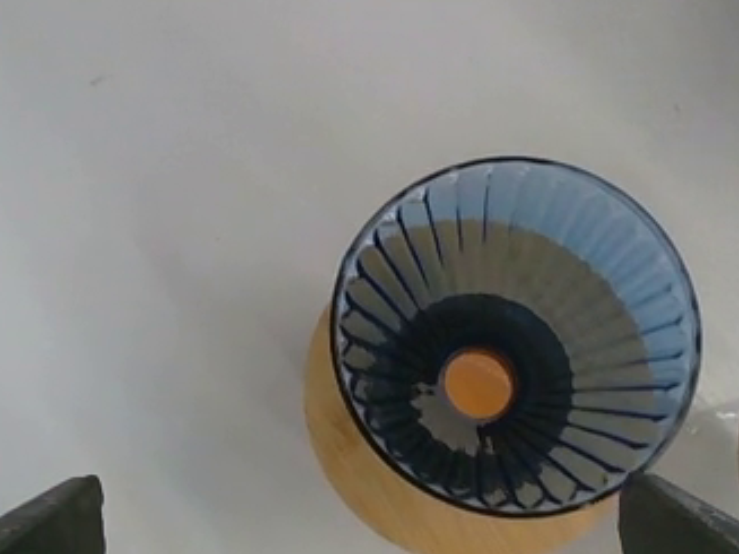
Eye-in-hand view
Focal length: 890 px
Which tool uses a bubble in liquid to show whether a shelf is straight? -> a spirit level
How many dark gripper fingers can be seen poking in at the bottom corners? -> two
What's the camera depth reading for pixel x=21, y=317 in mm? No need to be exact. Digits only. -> 455
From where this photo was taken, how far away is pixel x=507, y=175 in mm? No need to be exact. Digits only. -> 244
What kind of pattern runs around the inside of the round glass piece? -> radiating ridges
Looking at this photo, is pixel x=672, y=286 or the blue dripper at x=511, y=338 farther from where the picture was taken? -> blue dripper at x=511, y=338
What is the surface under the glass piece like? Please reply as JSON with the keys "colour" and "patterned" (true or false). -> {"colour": "white", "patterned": false}
